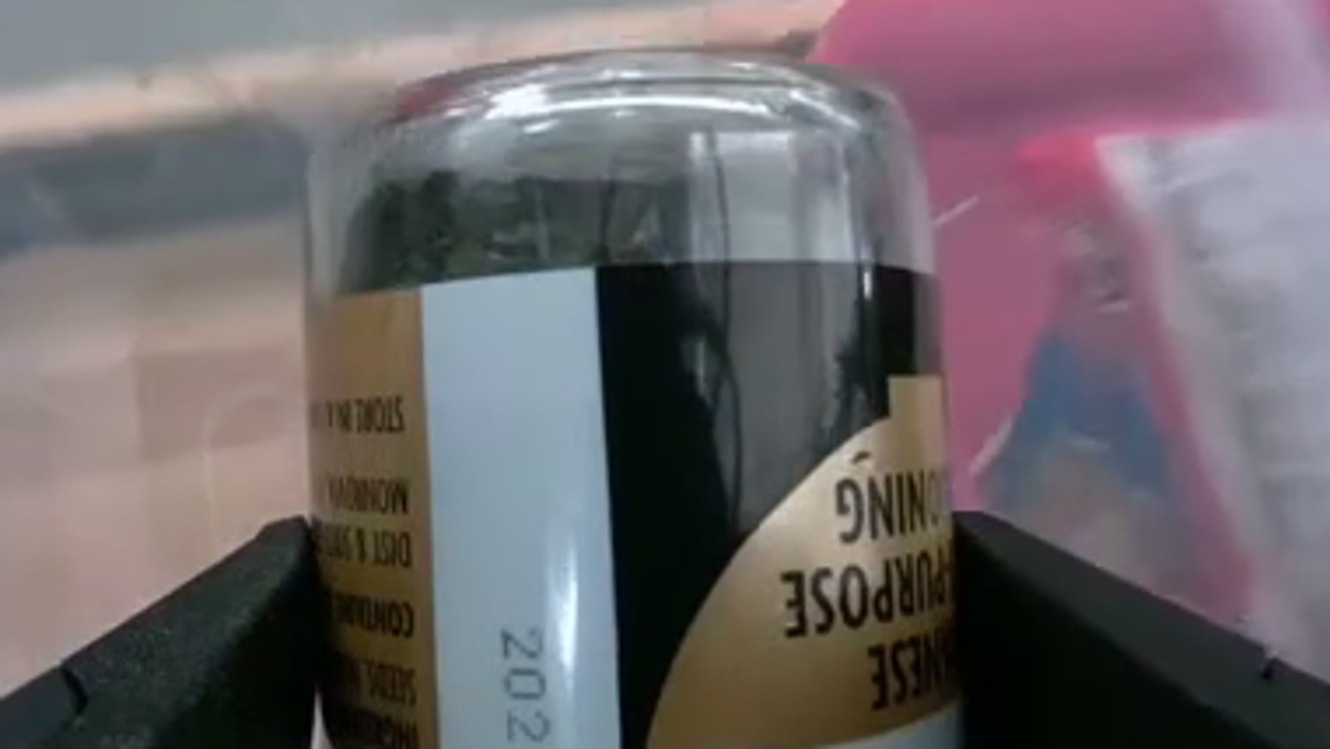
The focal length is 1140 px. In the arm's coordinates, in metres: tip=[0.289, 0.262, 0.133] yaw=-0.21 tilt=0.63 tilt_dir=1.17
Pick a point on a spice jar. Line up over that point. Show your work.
Spice jar: at (610, 498)
Where the gripper would land: (622, 566)
Error right in the image ≈ -0.006 m
Error up in the image ≈ 0.002 m
Image right, in the arm's axes = (cos(yaw), sin(yaw)) = (cos(-0.21), sin(-0.21)) = (0.978, -0.208)
Image up, in the arm's axes = (-sin(yaw), cos(yaw)) = (0.208, 0.978)
Move = error right · image right + error up · image up = -0.006 · (0.978, -0.208) + 0.002 · (0.208, 0.978) = (-0.005, 0.003) m
Goal = tip + move = (0.289, 0.262) + (-0.005, 0.003) = (0.284, 0.265) m
Distance to move = √((-0.005)² + 0.003²) = 0.006 m
Lined up already (within 0.02 m)? 0.006 < 0.02, so yes
